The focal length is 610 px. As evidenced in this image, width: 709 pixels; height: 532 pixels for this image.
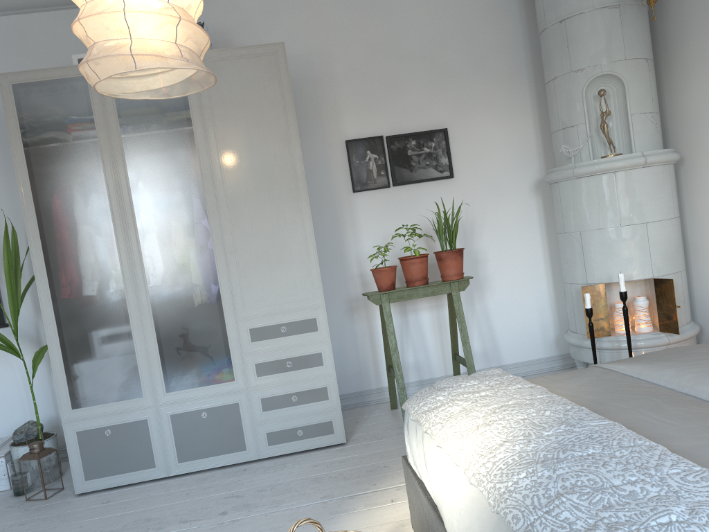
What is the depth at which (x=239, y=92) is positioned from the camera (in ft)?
10.5

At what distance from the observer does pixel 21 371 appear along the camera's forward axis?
3828mm

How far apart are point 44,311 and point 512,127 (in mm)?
3079

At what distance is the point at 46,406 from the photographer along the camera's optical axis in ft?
12.6

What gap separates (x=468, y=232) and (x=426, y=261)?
691 millimetres

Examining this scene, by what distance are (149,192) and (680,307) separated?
14.8 feet

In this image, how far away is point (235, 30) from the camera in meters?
3.89

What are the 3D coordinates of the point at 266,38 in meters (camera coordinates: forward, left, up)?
(3.92, 0.56, 1.52)

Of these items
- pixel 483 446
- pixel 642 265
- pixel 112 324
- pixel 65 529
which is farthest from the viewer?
pixel 112 324

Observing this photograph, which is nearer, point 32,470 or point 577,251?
point 32,470

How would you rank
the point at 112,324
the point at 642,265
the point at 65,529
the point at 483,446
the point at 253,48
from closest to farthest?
the point at 483,446, the point at 65,529, the point at 253,48, the point at 642,265, the point at 112,324

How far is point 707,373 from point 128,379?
16.0 feet

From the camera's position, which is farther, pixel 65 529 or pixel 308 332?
pixel 308 332

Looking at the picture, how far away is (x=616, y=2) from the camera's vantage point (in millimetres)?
3449

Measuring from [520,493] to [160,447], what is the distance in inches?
97.4

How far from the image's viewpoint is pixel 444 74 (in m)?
4.08

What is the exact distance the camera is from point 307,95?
397 centimetres

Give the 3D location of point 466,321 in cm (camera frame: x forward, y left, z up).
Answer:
(418, -76, -30)

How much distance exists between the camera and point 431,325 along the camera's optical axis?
164 inches

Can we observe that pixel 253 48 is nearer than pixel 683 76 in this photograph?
Yes

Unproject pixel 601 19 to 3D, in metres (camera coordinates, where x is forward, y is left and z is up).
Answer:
(3.46, -1.39, 1.46)

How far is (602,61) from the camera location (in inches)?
137

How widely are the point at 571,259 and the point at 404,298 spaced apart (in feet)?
3.50
